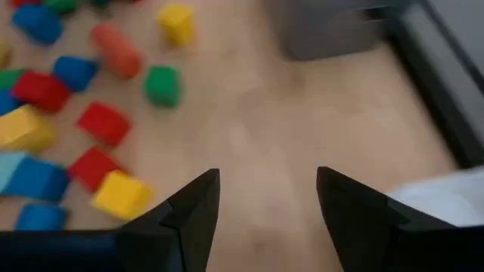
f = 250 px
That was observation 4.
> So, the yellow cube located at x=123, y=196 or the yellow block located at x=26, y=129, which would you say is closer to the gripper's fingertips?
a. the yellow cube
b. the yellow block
a
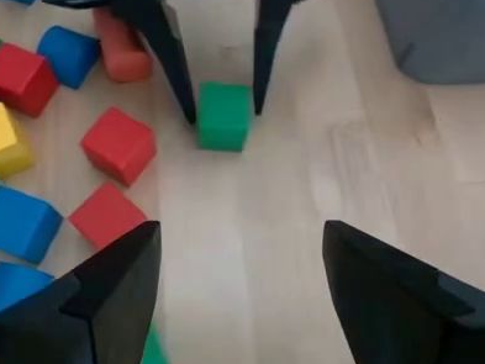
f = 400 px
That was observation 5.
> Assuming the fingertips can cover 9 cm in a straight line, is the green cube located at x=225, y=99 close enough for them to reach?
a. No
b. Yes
a
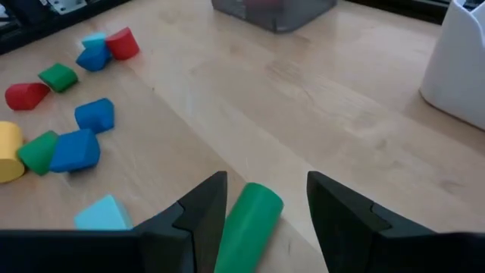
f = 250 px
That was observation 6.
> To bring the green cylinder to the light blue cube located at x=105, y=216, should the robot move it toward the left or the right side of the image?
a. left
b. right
a
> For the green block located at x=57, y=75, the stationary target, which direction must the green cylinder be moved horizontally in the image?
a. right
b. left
b
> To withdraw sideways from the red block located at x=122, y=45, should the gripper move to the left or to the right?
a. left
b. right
b
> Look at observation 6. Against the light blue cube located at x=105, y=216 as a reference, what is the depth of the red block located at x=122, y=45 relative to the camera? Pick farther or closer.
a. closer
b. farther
b
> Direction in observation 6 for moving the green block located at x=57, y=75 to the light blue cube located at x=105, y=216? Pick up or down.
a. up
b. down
b
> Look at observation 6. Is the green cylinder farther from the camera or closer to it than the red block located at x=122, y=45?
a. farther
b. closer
b
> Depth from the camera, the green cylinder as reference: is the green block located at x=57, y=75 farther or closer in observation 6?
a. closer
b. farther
b
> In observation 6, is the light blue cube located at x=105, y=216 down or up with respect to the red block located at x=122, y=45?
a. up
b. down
b
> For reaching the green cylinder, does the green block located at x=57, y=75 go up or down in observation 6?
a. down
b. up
a
